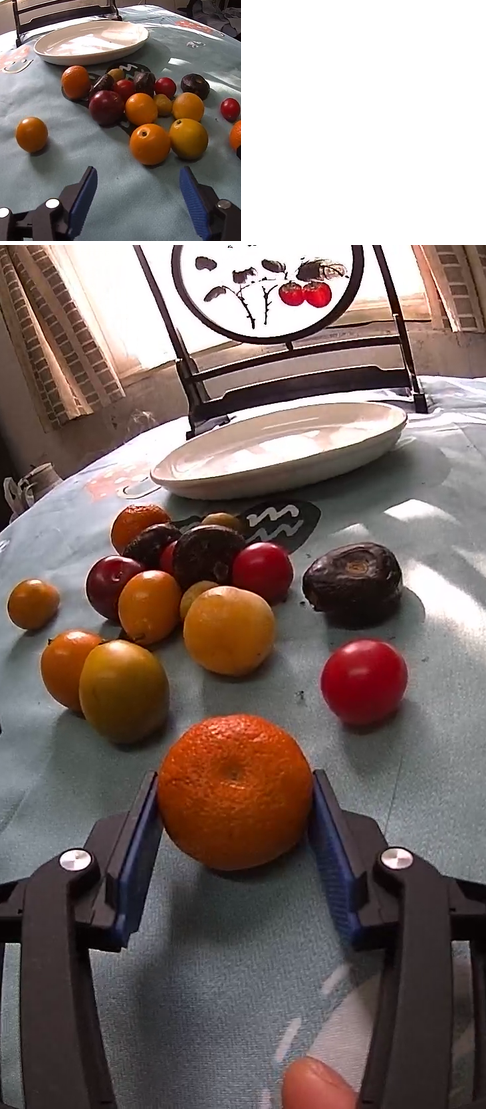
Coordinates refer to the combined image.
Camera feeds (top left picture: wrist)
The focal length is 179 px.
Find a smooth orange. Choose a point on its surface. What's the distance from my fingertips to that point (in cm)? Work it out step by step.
Where the fingertips would meet: at (137, 169), depth ≈ 13.1 cm
Smooth orange: at (150, 144), depth ≈ 15.0 cm
Forward = object depth - fingertip depth = 15.0 - 13.1 = 1.9 cm
Right of the fingertips ≈ 1.1 cm
Down from the fingertips ≈ -1.7 cm
Total distance = √(forward² + right² + down²) = √(1.9² + 1.1² + (-1.7)²) = 2.8 cm
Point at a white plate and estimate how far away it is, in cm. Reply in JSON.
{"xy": [91, 41], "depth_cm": 38.1}
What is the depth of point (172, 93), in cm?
23.5
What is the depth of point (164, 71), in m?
0.297
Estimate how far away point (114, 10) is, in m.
0.536
